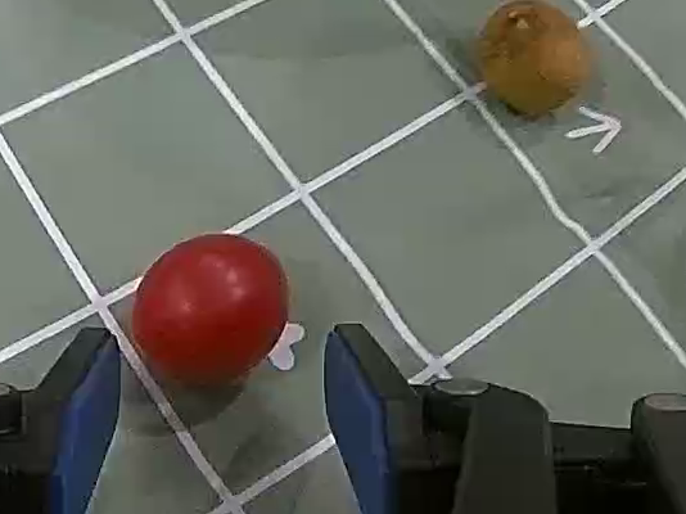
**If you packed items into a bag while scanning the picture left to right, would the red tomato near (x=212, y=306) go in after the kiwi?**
No.

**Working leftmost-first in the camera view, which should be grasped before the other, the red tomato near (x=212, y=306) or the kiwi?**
The red tomato.

